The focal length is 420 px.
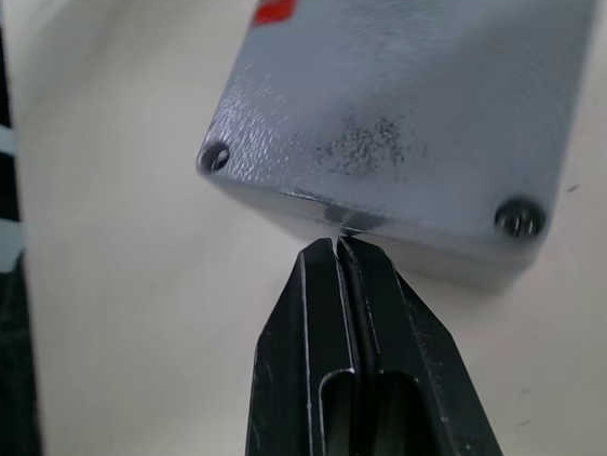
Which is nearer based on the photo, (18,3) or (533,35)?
(533,35)

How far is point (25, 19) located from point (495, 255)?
30.1 centimetres

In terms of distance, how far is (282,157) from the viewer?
0.088 meters

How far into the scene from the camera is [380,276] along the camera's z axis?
0.079 meters

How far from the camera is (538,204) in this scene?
0.230 ft

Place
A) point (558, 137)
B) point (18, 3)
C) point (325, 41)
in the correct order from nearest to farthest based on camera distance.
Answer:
point (558, 137) → point (325, 41) → point (18, 3)

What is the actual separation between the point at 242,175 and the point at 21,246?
0.165 metres

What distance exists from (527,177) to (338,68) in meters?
0.043

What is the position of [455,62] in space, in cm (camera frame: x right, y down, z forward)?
(2.9, -3.2, 8.1)

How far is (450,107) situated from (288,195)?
3.5 centimetres

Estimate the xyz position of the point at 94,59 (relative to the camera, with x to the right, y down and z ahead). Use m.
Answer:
(-0.109, -0.088, 0.220)

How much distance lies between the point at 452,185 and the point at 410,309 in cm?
2.3

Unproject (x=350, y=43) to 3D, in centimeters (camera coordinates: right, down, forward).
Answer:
(1.0, -3.9, 9.0)

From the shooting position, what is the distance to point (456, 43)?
82 mm

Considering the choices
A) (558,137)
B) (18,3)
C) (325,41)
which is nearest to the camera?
(558,137)

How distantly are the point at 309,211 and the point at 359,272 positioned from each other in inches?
0.83

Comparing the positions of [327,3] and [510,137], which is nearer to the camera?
[510,137]

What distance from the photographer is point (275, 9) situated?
0.100 m

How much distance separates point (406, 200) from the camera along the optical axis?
0.076 meters

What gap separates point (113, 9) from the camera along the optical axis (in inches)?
8.90

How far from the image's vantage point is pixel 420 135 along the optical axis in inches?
3.11

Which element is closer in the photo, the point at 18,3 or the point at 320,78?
the point at 320,78

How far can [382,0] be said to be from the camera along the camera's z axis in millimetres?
91
